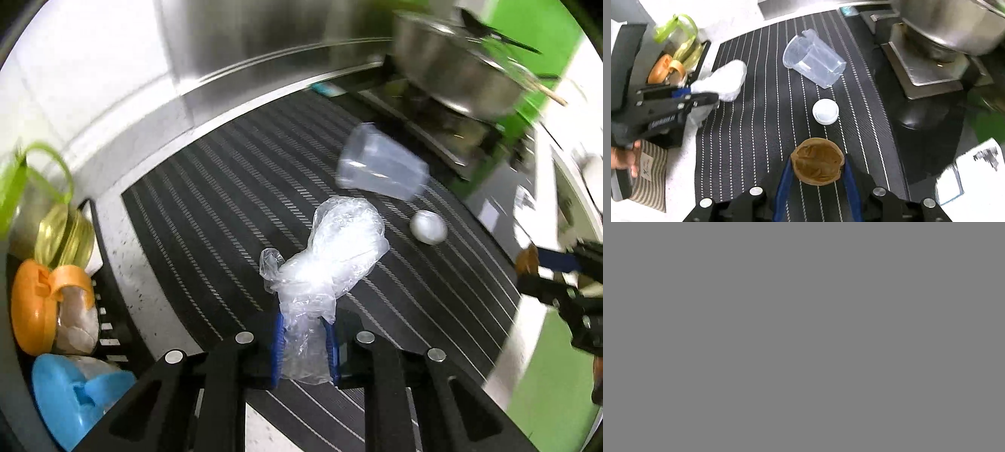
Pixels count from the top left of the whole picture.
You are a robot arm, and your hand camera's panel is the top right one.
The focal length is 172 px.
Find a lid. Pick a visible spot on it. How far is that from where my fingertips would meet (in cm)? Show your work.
Where the fingertips would meet: pixel (817, 164), depth ≈ 12.9 cm
Lid: pixel (825, 111), depth ≈ 21.5 cm
Forward = object depth − fingertip depth = 21.5 − 12.9 = 8.6 cm
Right of the fingertips ≈ 1.1 cm
Down from the fingertips ≈ -4.3 cm
Straight-line distance = √(forward² + right² + down²) = √(8.6² + 1.1² + (-4.3)²) = 9.7 cm
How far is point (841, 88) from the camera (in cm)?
24.1
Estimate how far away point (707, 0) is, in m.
0.278
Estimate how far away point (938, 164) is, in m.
0.167
